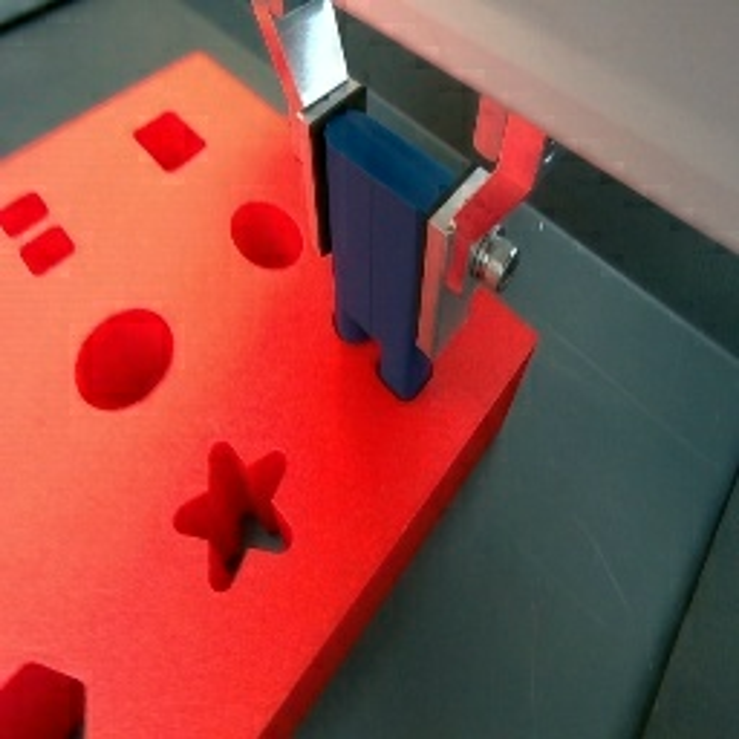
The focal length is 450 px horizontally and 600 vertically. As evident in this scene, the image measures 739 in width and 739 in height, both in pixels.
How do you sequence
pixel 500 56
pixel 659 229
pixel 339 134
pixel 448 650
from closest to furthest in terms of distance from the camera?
pixel 500 56 < pixel 339 134 < pixel 448 650 < pixel 659 229

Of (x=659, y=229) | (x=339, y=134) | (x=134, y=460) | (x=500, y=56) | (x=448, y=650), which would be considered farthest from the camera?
(x=659, y=229)

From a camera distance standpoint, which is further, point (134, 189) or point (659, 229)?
point (659, 229)

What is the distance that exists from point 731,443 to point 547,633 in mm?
121

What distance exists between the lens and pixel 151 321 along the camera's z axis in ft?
0.591

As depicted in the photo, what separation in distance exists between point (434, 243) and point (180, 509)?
100 mm

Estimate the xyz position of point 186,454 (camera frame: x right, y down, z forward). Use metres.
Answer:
(-0.059, 0.022, 0.151)

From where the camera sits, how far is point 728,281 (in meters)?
0.218

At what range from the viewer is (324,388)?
0.163 meters

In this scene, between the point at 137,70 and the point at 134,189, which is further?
the point at 137,70

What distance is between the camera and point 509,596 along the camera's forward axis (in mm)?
179

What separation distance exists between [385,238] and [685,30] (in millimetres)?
77

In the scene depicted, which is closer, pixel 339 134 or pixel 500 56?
pixel 500 56

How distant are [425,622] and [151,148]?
0.219 m

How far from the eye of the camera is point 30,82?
332 millimetres

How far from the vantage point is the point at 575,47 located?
0.062 meters

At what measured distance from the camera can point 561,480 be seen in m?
0.201

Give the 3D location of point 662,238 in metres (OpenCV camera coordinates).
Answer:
(0.156, -0.051, 0.231)

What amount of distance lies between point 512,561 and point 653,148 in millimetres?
151

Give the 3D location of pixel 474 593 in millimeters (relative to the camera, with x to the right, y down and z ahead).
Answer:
(45, 67, 180)

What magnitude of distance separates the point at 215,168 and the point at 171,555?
140 millimetres

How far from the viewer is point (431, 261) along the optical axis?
0.380ft

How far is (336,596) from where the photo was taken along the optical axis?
132 millimetres
